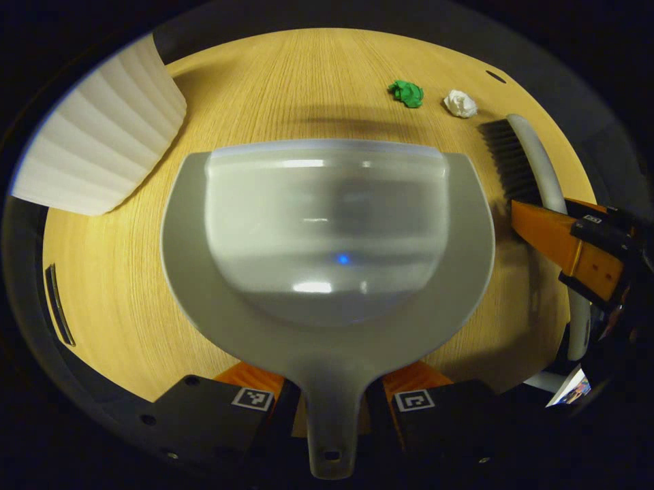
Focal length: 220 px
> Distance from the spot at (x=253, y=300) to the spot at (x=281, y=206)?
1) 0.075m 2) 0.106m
1
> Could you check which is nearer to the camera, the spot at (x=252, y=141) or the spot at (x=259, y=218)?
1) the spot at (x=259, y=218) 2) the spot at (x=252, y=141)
1
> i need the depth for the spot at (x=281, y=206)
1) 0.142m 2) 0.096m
1
